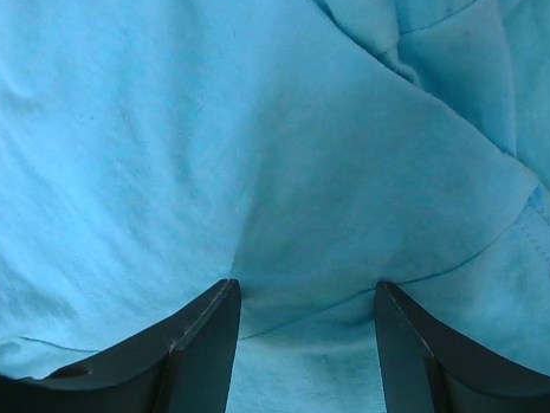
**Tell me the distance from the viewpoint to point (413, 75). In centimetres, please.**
13.6 centimetres

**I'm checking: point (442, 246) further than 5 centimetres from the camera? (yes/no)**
Yes

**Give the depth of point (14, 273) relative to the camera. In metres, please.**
0.183 metres

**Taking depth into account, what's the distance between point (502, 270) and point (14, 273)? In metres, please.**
0.175 metres

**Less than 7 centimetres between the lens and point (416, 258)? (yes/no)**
No

